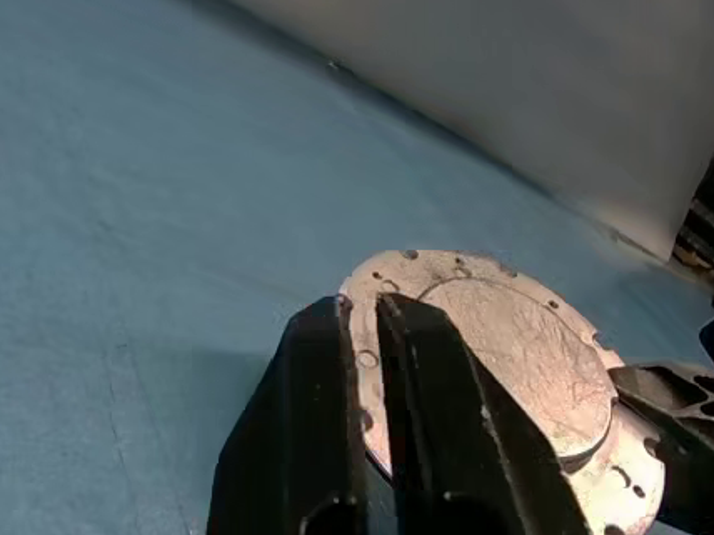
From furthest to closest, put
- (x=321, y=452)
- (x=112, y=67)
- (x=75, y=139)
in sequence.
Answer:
(x=112, y=67) → (x=75, y=139) → (x=321, y=452)

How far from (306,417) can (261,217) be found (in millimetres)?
209

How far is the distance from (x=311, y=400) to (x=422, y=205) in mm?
374

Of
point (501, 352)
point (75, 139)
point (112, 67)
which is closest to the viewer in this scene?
point (501, 352)

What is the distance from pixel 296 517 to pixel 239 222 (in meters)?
0.205

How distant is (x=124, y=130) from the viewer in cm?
25.4

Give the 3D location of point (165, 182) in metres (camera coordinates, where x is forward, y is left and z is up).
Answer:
(0.243, 0.073, 0.032)

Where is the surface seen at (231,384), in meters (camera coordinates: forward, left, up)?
(0.183, 0.036, -0.033)

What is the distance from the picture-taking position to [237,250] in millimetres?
241

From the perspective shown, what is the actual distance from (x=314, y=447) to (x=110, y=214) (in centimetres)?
16.2

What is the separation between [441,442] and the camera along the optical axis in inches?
2.72

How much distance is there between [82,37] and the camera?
0.297 m

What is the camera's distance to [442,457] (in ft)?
0.221

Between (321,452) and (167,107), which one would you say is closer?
(321,452)

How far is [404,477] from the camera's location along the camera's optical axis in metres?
0.071

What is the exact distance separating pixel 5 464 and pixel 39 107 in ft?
0.487

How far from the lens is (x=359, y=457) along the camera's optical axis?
0.067 m

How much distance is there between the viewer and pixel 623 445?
0.150m

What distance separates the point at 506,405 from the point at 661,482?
92 mm

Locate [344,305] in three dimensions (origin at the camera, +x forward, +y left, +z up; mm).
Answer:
(100, 2, -6)

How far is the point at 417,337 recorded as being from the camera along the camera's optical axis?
84 mm

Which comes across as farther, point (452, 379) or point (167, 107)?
point (167, 107)
